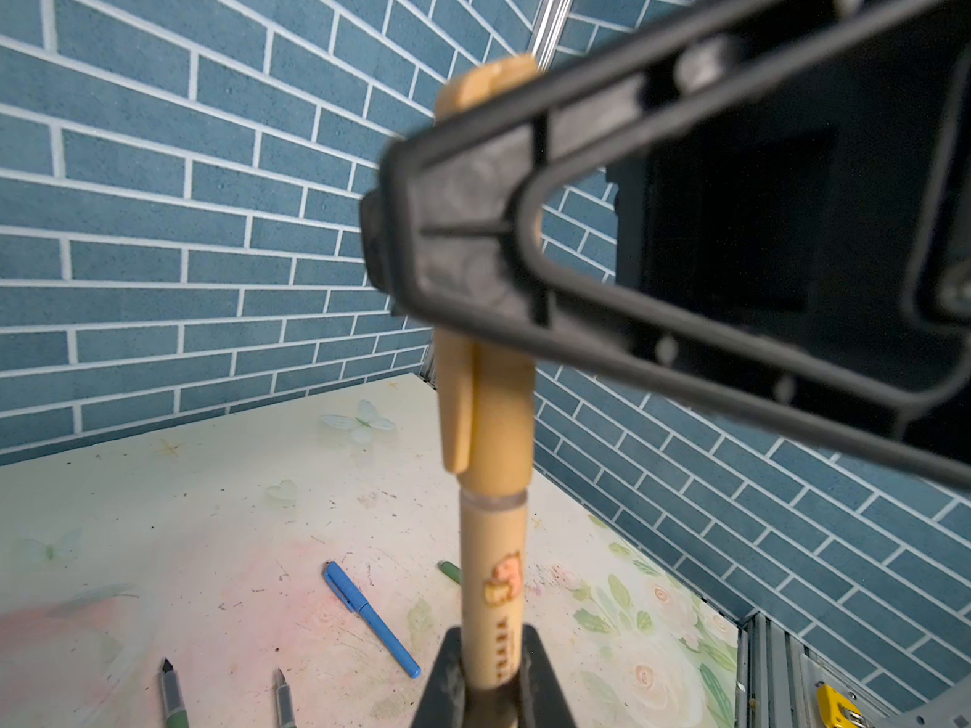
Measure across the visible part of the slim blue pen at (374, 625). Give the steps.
Actual size ≈ 13.3 cm
Opposite edges: (326, 567), (417, 676)
Size in the image = √((417 - 326)² + (676 - 567)²) = 142 px
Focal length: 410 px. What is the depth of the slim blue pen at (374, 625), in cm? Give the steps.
Distance from the camera = focal length × actual size / size in the image = 410 × 13.3 / 142 = 38.4 cm
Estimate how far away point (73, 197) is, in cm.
33.6
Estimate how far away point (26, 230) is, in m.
0.325
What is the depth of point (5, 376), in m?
0.360
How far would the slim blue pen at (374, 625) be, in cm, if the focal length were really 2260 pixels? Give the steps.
Distance from the camera = focal length × actual size / size in the image = 2260 × 13.3 / 142 = 211.7 cm
